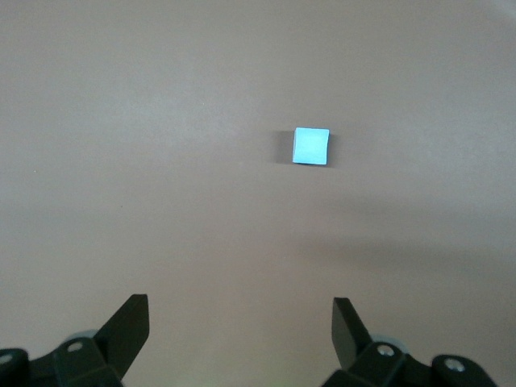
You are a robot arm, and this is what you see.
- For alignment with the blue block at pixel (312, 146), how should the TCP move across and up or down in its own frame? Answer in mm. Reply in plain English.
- Aligning the claw with the blue block at pixel (312, 146) in the gripper's frame takes 101 millimetres to the right and 117 millimetres up.
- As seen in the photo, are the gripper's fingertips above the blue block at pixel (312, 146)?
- No.
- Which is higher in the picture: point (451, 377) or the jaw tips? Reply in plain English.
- The jaw tips are higher in the picture.
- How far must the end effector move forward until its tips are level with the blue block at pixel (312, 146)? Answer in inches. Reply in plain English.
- The blue block at pixel (312, 146) lies ahead of the gripper tips, along the gripper axis, by 15.6 inches.
